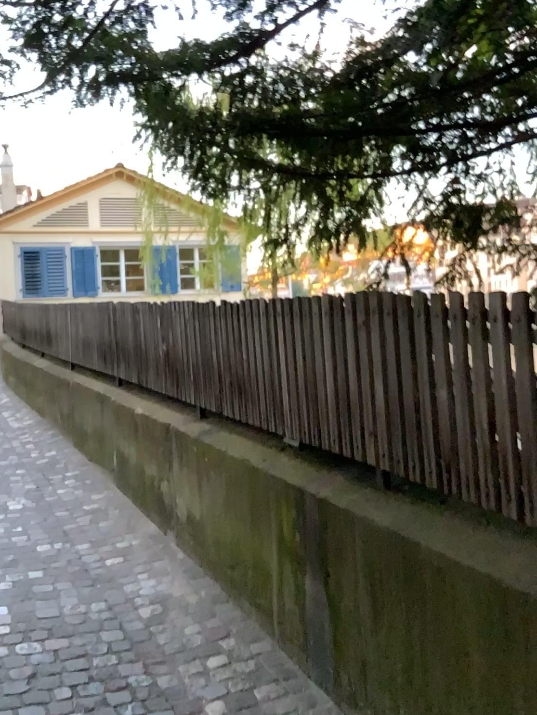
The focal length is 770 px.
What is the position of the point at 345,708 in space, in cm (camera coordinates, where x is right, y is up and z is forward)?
(25, -116, 261)

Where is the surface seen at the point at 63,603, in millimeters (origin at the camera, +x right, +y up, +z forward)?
(-954, -1150, 3614)

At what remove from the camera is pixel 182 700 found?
2772 millimetres

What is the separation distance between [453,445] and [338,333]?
702mm

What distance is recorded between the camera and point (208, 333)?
3.92 m

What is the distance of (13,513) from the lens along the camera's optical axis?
4969 mm

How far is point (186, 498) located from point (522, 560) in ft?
8.11

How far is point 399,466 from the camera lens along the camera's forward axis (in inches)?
96.1

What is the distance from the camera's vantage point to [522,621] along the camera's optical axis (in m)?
1.79

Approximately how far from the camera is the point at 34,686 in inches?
112

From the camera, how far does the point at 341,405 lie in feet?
9.02

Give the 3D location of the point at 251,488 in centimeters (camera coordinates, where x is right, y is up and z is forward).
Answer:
(-7, -56, 331)

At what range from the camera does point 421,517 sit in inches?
89.4

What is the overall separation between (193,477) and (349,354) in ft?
5.31

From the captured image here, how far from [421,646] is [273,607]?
1.08m

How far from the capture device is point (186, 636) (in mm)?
3265
